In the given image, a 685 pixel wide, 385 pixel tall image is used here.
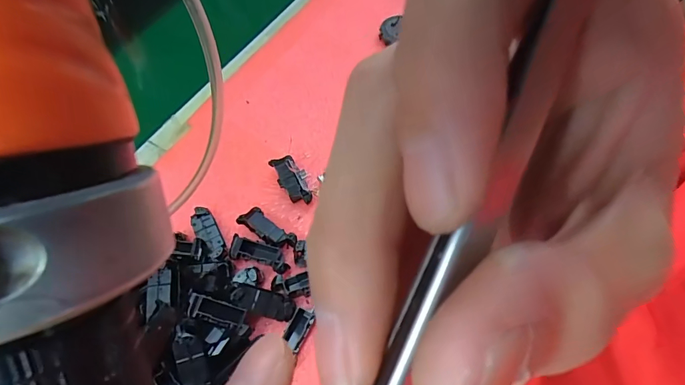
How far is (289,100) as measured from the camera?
442mm

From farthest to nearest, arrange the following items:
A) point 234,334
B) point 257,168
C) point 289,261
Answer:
point 257,168, point 289,261, point 234,334

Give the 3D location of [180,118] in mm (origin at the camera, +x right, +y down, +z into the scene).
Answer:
(-176, -81, 451)

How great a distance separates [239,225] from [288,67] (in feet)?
0.627

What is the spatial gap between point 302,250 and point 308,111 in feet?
0.538

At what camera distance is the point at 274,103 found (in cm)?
44.1

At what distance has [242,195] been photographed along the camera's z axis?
1.294 feet

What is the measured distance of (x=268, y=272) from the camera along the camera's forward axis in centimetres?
35.6

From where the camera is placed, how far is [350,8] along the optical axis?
1.613ft

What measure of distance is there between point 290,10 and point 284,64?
9.6cm

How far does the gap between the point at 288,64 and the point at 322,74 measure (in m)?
0.041

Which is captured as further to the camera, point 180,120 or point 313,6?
point 313,6

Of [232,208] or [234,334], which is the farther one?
[232,208]

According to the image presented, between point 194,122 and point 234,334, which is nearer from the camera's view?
point 234,334

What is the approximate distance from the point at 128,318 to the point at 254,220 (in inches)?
4.74

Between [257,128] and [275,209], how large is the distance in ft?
0.319

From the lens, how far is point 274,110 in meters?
0.439

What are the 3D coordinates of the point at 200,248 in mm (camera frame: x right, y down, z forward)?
(-118, 46, 344)

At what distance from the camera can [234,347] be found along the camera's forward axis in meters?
0.309

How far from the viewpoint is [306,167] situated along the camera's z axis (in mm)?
407

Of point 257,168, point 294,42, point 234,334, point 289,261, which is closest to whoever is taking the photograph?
point 234,334

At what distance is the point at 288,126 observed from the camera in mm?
430

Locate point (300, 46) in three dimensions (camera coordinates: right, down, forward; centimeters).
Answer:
(-4.8, -16.5, 47.0)
